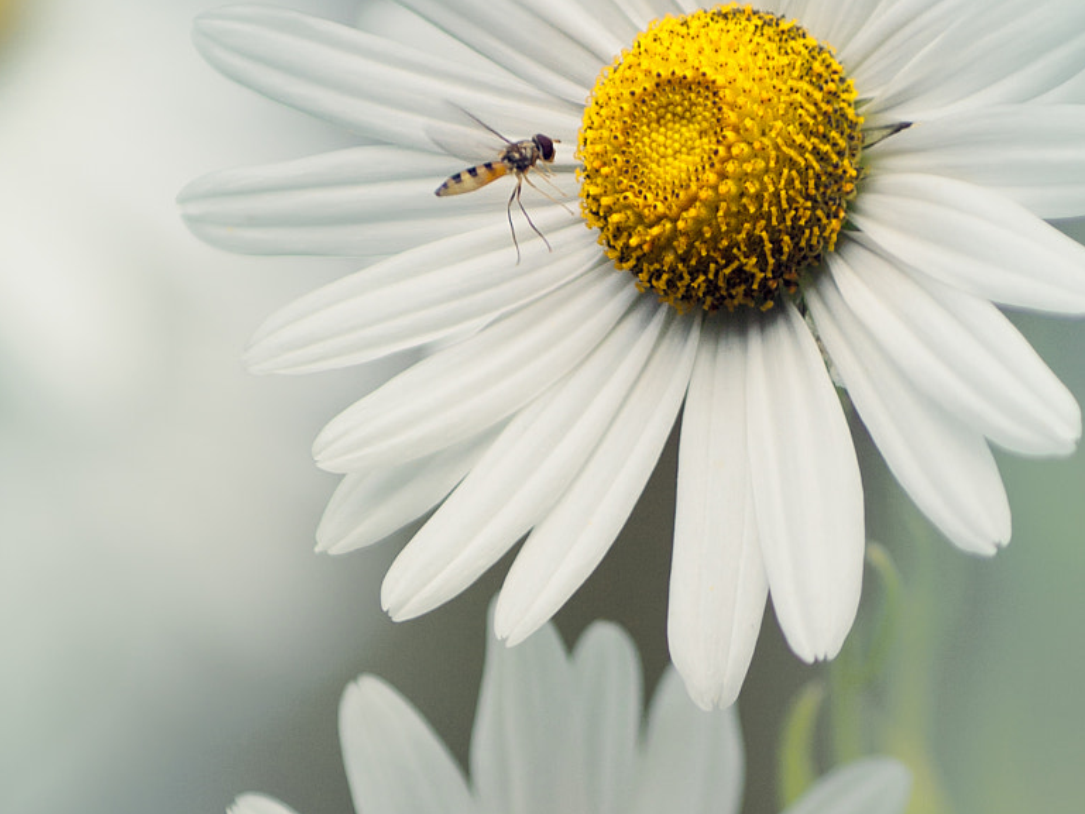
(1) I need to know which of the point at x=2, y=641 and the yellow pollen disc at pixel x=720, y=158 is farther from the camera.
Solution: the point at x=2, y=641
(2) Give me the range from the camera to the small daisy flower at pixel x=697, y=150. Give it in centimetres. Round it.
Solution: about 14 cm
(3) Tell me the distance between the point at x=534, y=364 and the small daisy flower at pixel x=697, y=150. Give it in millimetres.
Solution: about 15 mm
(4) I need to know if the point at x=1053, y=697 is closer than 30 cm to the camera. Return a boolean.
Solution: true
